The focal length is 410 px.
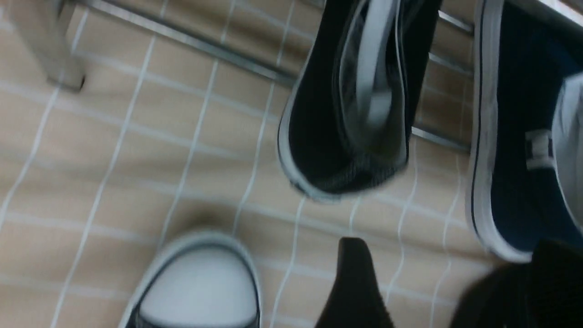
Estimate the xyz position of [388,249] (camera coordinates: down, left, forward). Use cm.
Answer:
(7.0, -8.2, 35.7)

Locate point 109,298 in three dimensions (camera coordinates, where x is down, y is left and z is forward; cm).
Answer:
(8.6, 12.3, 27.5)

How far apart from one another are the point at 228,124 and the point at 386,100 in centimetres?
14.1

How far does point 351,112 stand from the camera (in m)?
0.209

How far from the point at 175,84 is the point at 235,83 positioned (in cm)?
4.6

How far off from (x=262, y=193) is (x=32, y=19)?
0.608 feet

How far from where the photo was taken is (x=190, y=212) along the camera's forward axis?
30.1 centimetres

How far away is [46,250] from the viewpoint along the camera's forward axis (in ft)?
0.873

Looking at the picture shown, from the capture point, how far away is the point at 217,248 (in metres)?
0.259

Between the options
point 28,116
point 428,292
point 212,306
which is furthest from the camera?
point 428,292

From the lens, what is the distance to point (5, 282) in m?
0.256

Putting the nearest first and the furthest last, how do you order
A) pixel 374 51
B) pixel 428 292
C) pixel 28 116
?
pixel 374 51
pixel 28 116
pixel 428 292

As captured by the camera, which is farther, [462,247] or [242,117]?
[462,247]

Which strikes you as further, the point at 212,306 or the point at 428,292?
the point at 428,292

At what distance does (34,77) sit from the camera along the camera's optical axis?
27.8 centimetres

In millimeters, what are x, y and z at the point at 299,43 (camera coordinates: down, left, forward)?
(-108, -5, 355)

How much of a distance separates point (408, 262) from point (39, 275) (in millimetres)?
281

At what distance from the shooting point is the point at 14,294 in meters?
0.256

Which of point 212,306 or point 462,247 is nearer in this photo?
point 212,306

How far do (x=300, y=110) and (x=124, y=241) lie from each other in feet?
0.511

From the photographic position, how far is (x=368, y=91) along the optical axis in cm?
22.1

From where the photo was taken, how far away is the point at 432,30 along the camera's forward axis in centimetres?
24.8

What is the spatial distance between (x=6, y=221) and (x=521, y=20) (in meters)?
0.371
